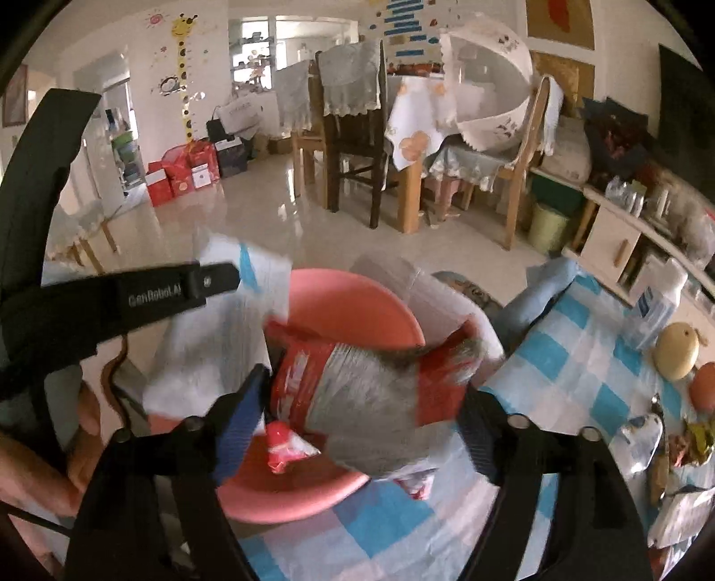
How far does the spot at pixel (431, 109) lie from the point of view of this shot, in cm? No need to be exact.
91
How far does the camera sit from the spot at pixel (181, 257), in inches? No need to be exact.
50
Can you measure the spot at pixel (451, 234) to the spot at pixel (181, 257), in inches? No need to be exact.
57
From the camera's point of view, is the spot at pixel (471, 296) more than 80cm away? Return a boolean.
false
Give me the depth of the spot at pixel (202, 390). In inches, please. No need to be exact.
5
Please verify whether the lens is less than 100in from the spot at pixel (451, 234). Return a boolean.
true
